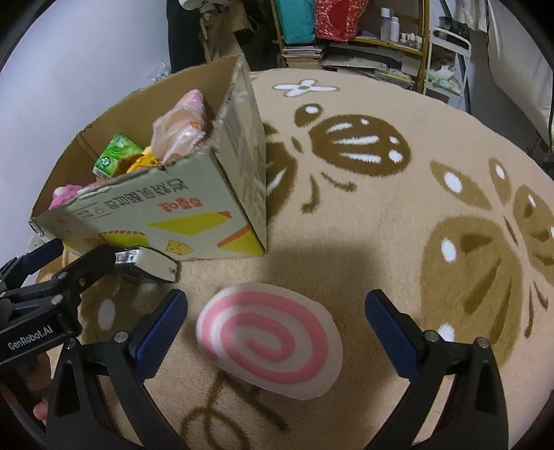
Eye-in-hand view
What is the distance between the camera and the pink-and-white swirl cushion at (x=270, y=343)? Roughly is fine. Depth: 4 inches.
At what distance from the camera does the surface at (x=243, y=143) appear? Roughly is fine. About 5 inches from the camera.
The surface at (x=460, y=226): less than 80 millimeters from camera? No
